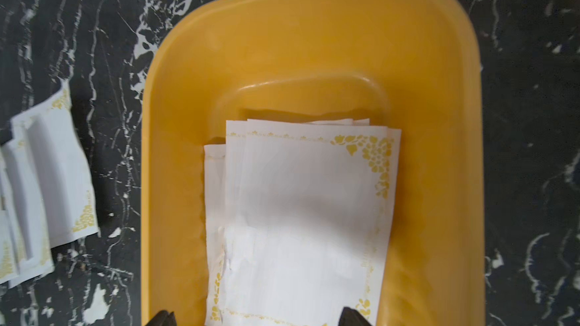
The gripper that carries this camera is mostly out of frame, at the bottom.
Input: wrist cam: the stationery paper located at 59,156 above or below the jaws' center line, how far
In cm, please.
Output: 2.1 centimeters up.
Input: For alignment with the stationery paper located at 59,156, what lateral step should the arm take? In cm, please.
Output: 19.9 centimeters to the left or so.
